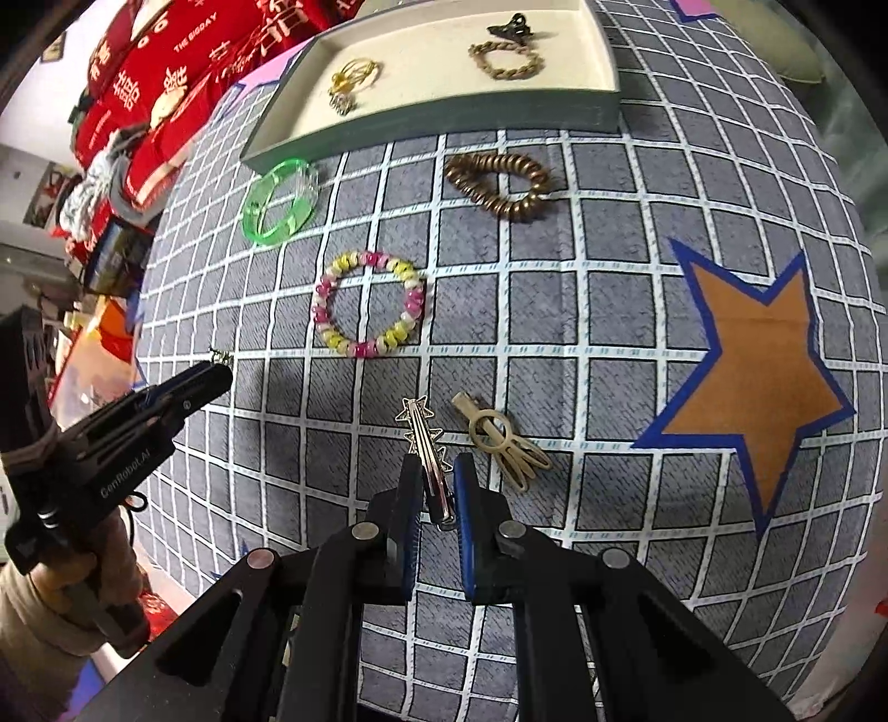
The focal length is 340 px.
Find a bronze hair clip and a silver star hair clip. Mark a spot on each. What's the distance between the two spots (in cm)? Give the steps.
Bronze hair clip: at (503, 441), depth ≈ 15.4 cm
Silver star hair clip: at (424, 444), depth ≈ 13.2 cm
Gap in the image plane ≈ 3.5 cm
Depth gap = 15.4 - 13.2 = 2.2 cm
Distance = √(gap in the image plane² + depth gap²) = √(3.5² + 2.2²) = 4.1 cm
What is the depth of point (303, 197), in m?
0.208
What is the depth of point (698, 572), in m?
0.113
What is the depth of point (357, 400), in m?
0.186
